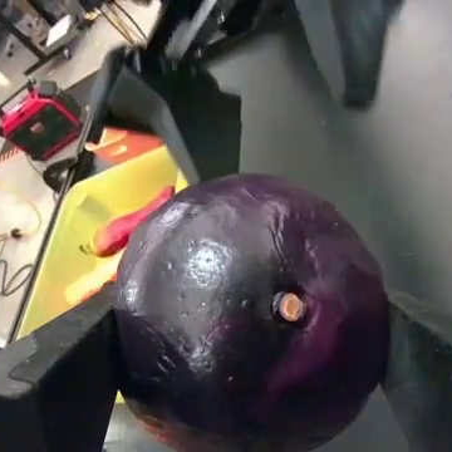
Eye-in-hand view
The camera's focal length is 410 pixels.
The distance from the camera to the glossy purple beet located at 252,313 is 8.1 centimeters.
